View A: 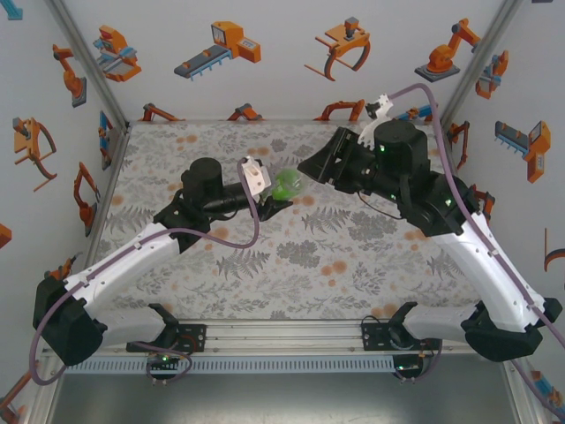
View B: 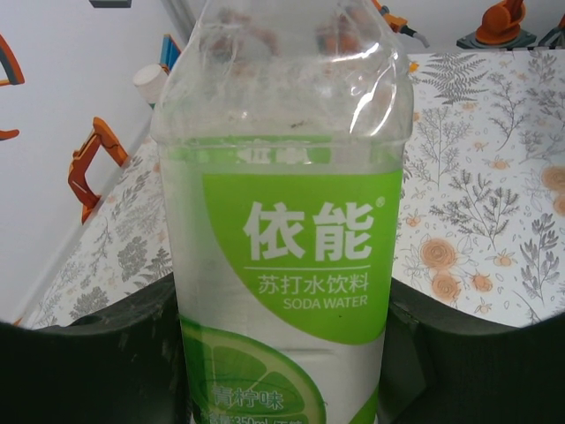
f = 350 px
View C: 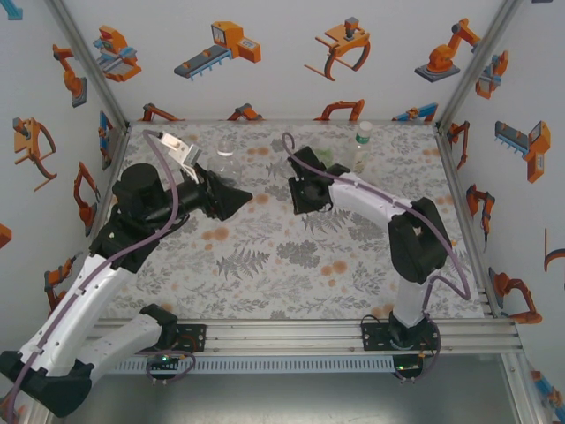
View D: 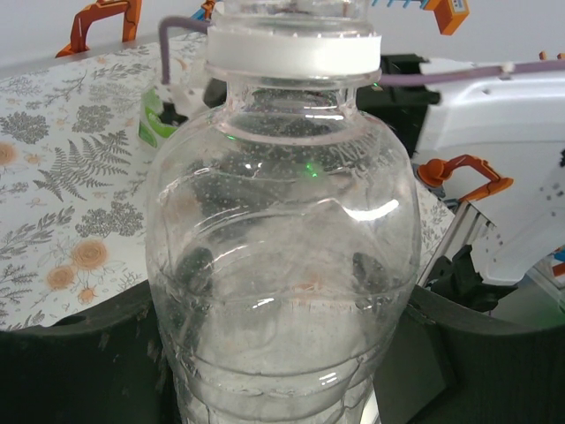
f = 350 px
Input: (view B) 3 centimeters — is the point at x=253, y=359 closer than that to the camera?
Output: no
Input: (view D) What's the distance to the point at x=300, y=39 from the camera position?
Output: ~6.7 centimeters
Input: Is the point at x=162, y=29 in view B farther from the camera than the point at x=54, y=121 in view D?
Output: yes
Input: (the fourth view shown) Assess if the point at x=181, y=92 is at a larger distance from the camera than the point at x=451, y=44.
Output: no
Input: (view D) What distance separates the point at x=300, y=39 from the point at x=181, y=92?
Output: ~28.7 centimeters
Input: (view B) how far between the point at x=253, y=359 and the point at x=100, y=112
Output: ~69.3 centimeters
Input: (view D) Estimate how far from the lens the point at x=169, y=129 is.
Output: ~50.3 centimeters
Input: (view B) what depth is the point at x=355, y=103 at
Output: ~6.4 centimeters
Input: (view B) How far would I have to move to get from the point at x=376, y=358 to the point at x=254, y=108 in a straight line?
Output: ~6.6 centimeters
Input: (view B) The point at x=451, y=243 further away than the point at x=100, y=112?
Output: no
